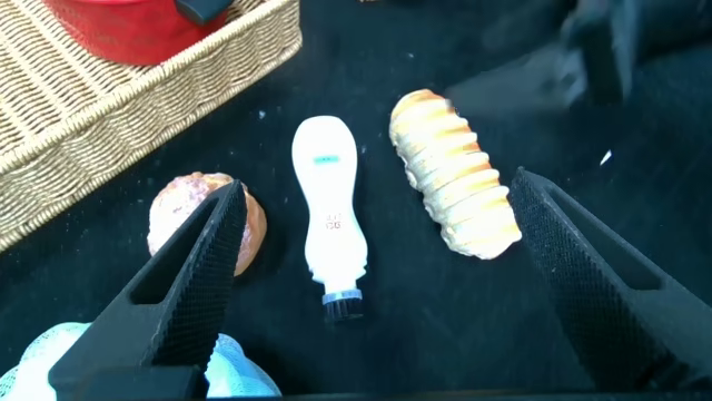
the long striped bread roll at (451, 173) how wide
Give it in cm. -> roughly 5.7 centimetres
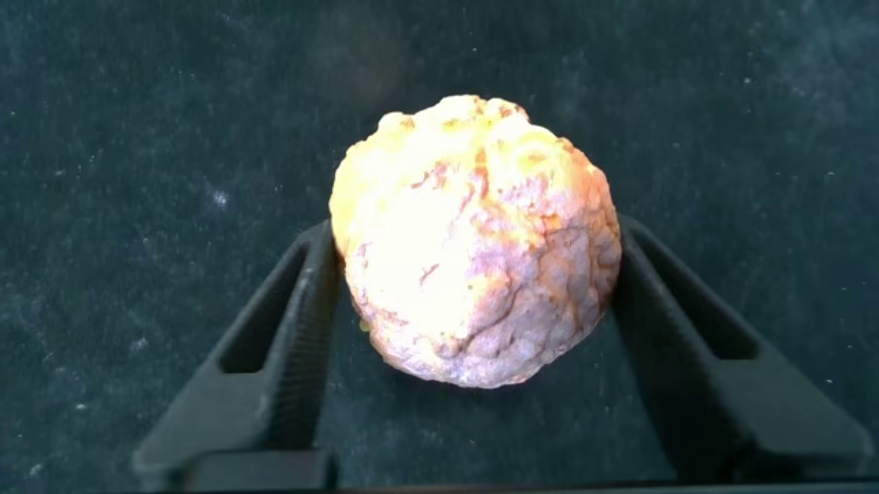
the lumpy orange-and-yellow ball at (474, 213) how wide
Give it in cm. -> roughly 6.3 centimetres
